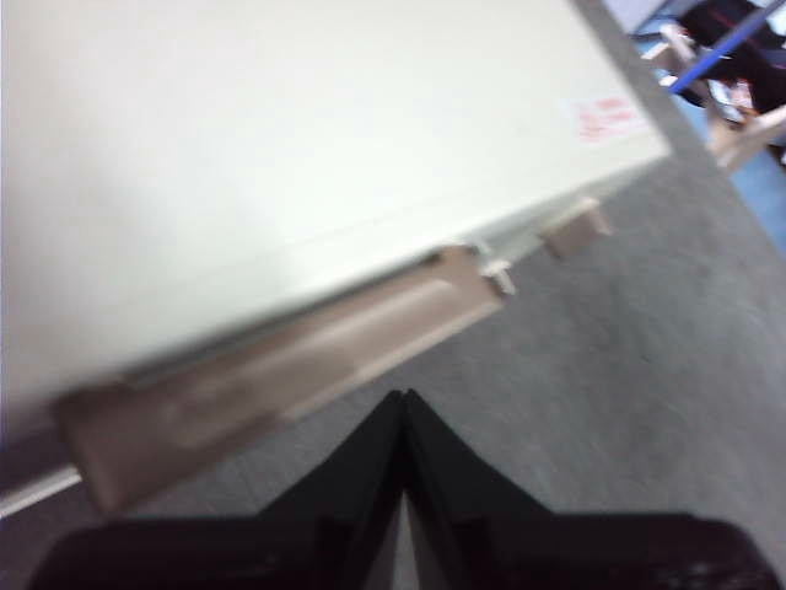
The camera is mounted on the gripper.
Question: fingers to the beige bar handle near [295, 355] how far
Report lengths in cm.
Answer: 4.5

